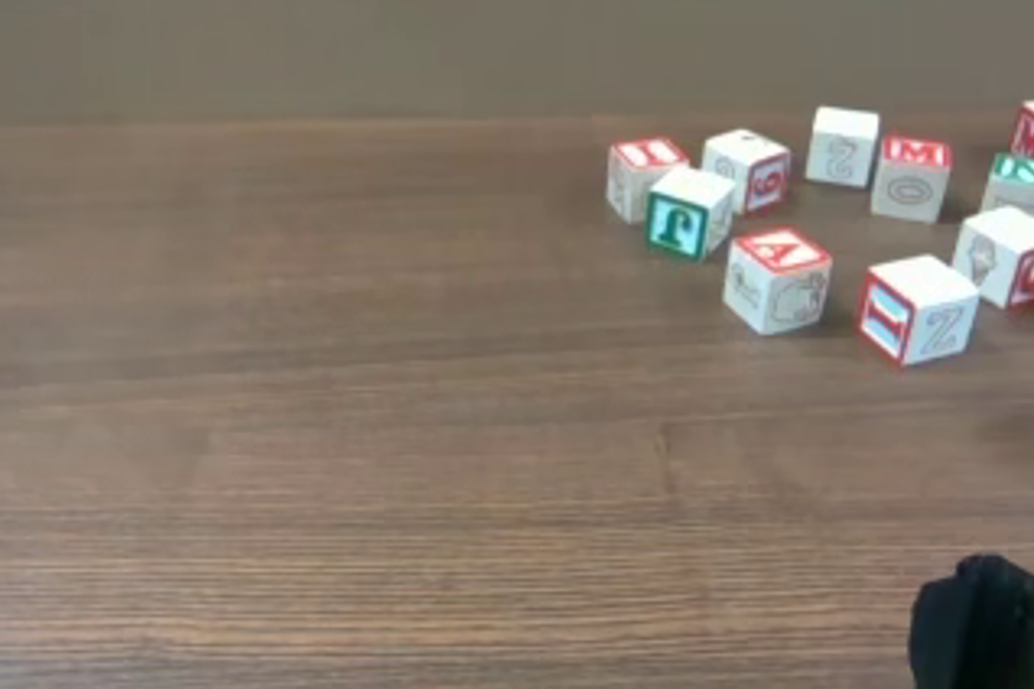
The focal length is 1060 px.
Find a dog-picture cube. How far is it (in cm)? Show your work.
Position in the image: (778, 268)
Endpoints: (726, 281), (827, 281)
Size in pixels = 827 - 726 = 101 px
Physical size ~ 3.9 cm
Distance from the camera = focal length * physical size / size in pixels = 1060 * 3.9 / 101 = 40.9 cm
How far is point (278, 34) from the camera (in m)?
0.601
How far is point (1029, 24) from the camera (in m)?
0.604
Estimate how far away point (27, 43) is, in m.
0.603
